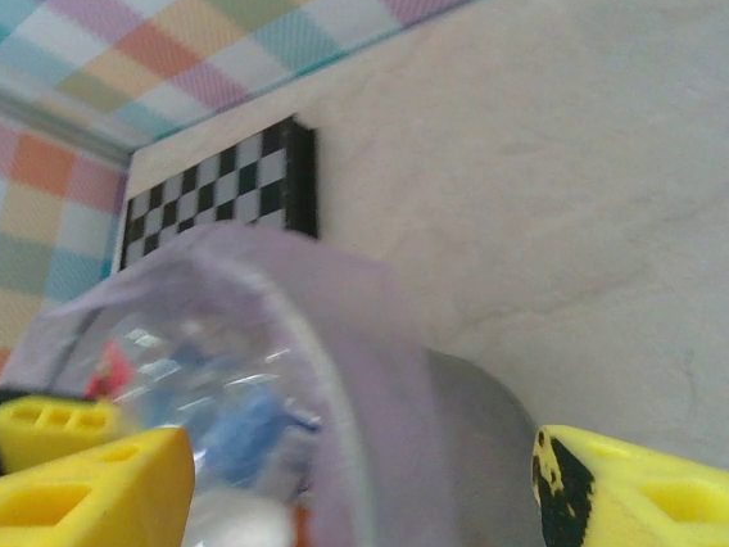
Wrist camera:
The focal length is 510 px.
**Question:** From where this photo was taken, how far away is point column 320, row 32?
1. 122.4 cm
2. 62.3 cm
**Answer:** 2.

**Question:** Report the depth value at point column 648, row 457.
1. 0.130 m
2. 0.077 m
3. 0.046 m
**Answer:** 2.

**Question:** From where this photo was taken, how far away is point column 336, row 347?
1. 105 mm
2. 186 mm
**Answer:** 2.

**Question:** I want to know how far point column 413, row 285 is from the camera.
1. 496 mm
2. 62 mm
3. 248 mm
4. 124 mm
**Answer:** 1.

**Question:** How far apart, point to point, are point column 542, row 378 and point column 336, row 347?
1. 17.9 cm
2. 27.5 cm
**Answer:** 2.

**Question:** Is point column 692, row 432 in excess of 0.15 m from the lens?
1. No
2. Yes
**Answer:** 2.

